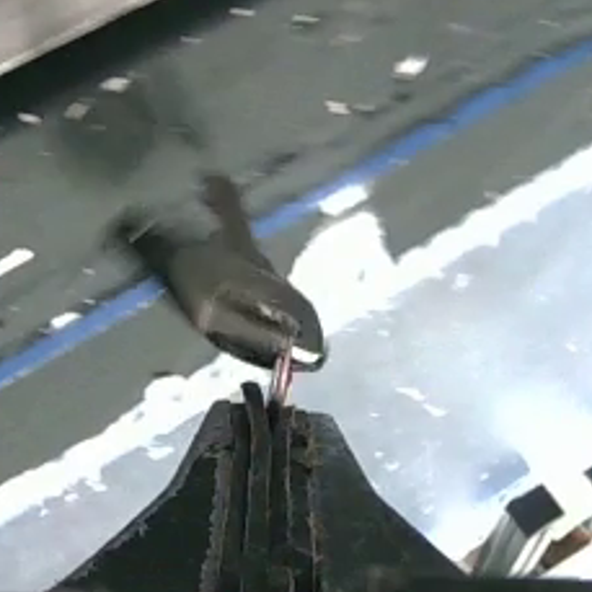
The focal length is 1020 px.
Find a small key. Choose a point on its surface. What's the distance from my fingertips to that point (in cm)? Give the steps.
Where the fingertips would meet: pixel (271, 430), depth ≈ 14.9 cm
Small key: pixel (221, 275), depth ≈ 17.1 cm
Forward = object depth − fingertip depth = 17.1 − 14.9 = 2.2 cm
Right of the fingertips ≈ -0.9 cm
Down from the fingertips ≈ -2.3 cm
Straight-line distance = √(forward² + right² + down²) = √(2.2² + (-0.9)² + (-2.3)²) = 3.3 cm
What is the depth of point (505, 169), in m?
0.256
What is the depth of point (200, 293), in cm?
17.1
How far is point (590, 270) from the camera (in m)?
0.361
